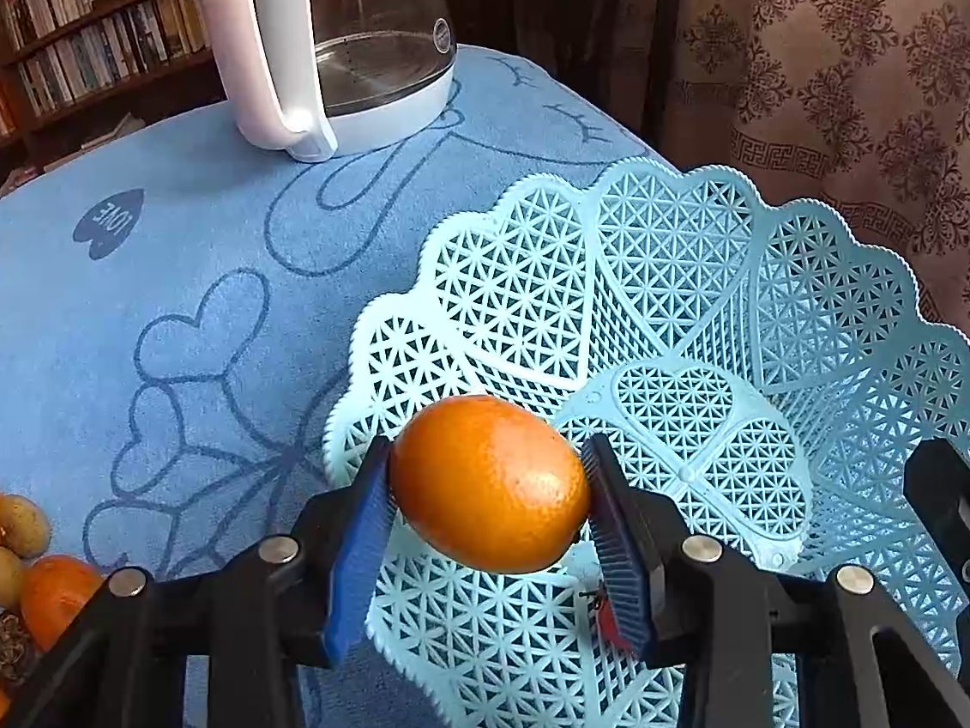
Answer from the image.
- I need the actual distance from the large orange located at x=487, y=481 to the white handle located at x=282, y=85, not the on-screen one. I need it in m.
- My estimate is 0.262 m.
- Can you tell how far the pale blue lattice basket is from the camera in m?
- About 0.196 m from the camera.
- Ignore everything else; how wide is the large orange located at x=487, y=481 in m?
- About 0.042 m, judging by the image.
